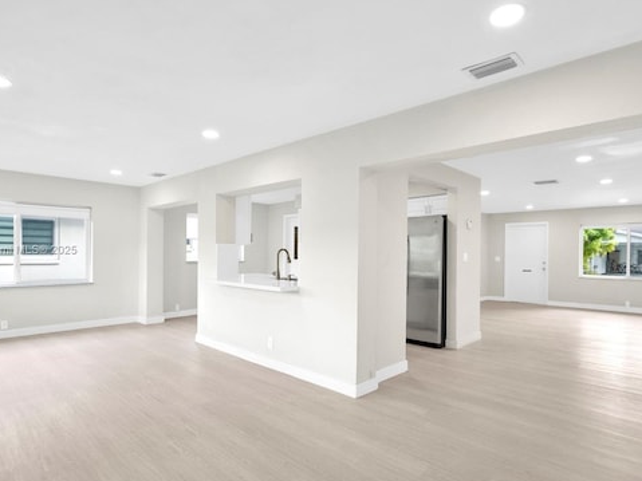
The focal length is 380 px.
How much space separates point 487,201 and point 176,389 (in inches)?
295

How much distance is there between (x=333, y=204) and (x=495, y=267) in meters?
8.66

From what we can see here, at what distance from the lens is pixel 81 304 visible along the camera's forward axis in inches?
264

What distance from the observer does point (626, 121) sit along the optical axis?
7.20 ft

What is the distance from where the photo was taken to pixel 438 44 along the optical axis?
226cm

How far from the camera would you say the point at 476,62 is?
2.42 metres

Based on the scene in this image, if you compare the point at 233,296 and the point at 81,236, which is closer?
the point at 233,296

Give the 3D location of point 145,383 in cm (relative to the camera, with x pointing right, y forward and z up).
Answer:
(-180, 396, -148)

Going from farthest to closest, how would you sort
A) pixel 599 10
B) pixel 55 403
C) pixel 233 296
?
1. pixel 233 296
2. pixel 55 403
3. pixel 599 10

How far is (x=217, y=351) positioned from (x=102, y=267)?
3.22 m

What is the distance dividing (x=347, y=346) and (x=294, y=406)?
73cm

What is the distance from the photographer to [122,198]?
23.6 feet

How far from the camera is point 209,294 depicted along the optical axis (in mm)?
5520

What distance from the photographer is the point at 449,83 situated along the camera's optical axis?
272 cm

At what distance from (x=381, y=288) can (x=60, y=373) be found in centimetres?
366

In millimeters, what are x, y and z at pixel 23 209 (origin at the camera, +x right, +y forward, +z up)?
(-4683, 6211, 474)

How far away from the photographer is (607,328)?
6.73 meters

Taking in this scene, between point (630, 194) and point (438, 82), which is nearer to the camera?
point (438, 82)

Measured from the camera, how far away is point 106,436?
2836 mm

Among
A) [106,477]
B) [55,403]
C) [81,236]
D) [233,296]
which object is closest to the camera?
[106,477]

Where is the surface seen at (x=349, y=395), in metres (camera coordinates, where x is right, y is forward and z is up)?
(0.27, 3.56, -1.47)

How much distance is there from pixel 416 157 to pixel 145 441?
9.82 ft

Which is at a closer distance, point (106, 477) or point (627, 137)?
point (106, 477)
